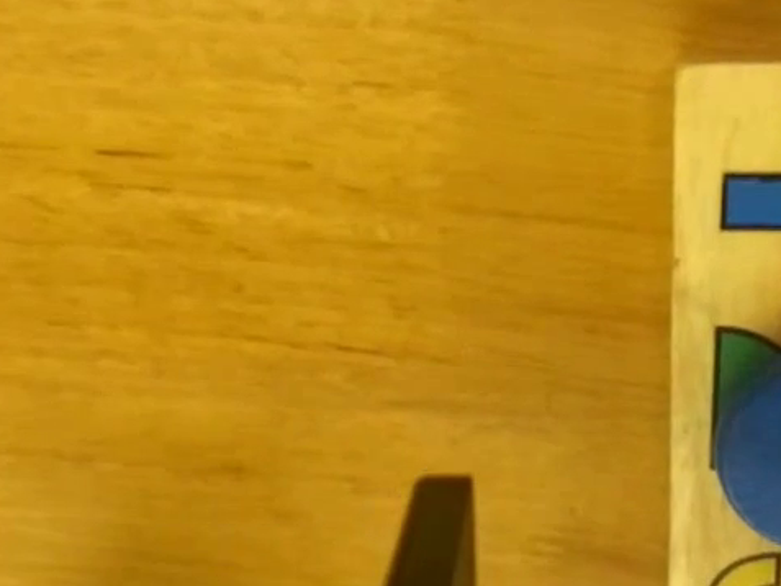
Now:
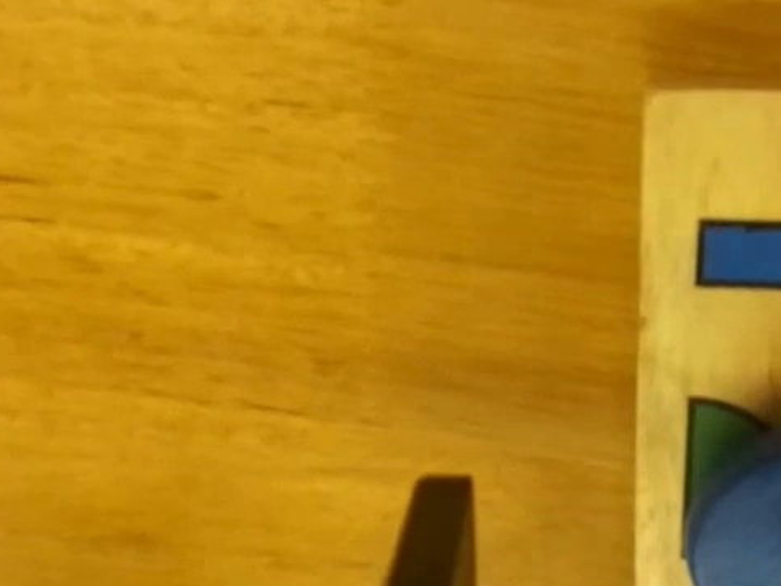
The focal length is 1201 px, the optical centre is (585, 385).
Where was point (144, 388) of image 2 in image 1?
[245, 334]
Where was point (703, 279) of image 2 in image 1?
[726, 224]
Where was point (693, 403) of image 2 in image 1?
[719, 331]
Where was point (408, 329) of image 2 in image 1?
[473, 278]
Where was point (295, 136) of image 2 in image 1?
[378, 112]
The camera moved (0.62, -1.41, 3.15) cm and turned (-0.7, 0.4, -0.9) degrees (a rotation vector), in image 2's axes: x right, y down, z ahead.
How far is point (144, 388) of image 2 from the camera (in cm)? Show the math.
Same point in image 1: (245, 334)
Lens distortion: small
Corrected for the turn = (245, 334) rotated by (0.7, -0.4, 0.9) degrees = (237, 314)
Shift in x = 237 - 144 = 93 px
Pixels from centre = 237 - 585 = -348 px
Depth = (focal length · move right - pixels from centre · move ahead) / shift = (1201 · 0.62 - (-348) · 3.15) / 93 = (744.62 - (-1096.2)) / 93 = 1840.82 / 93 = 19.8 cm
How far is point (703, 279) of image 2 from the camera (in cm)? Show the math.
Same point in image 1: (726, 224)
Lens distortion: small
Corrected for the turn = (726, 224) rotated by (0.7, -0.4, 0.9) degrees = (720, 211)
Shift in y = 211 - 279 = -68 px
Pixels from centre = 211 - 385 = -174 px
Depth = (focal length · move down - pixels from centre · move ahead) / shift = (1201 · (-1.41) - (-174) · 3.15) / (-68) = (-1693.41 - (-548.1)) / (-68) = -1145.31 / (-68) = 16.8 cm
